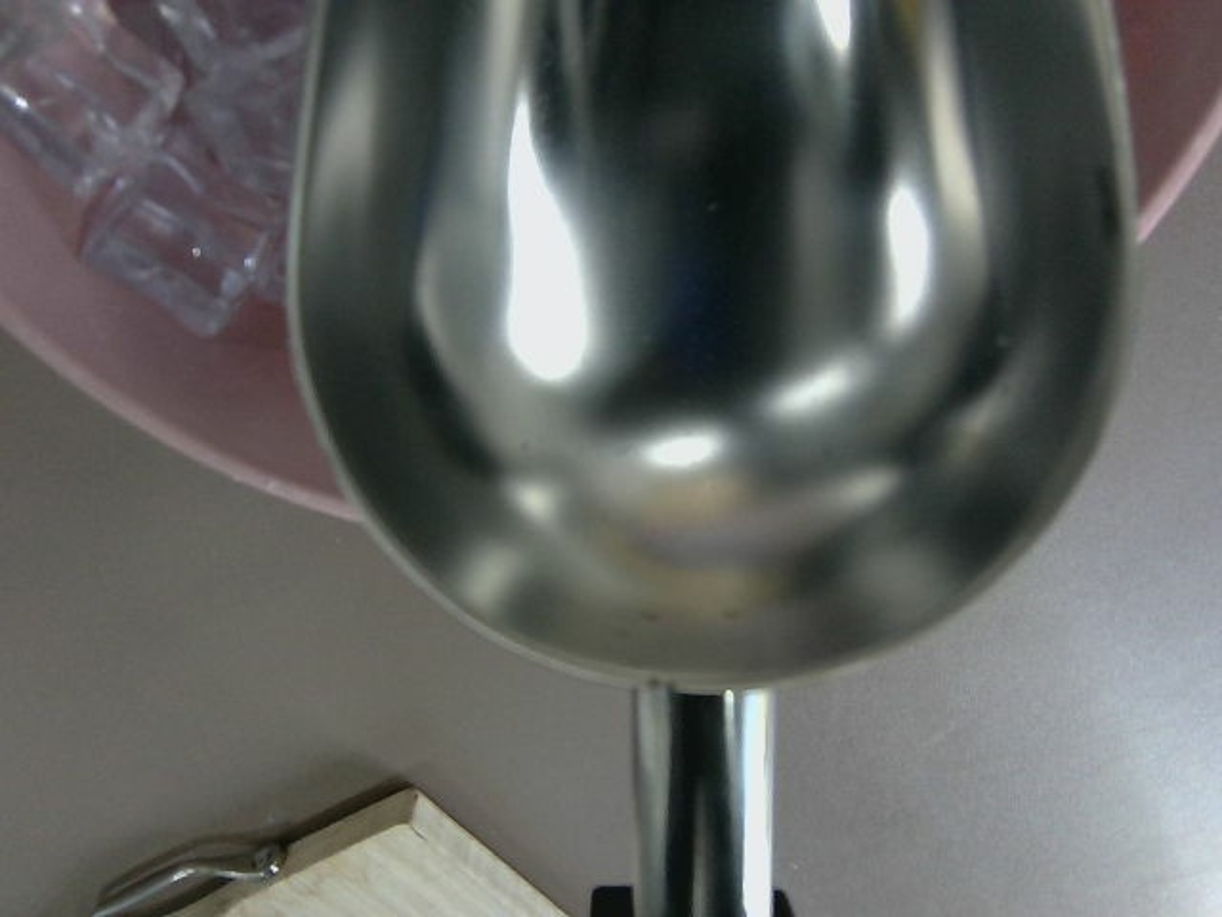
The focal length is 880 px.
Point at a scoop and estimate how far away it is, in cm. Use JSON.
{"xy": [707, 344], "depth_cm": 11.1}
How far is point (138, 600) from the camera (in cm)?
27.7
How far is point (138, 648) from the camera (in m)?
0.29
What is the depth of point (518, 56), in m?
0.11
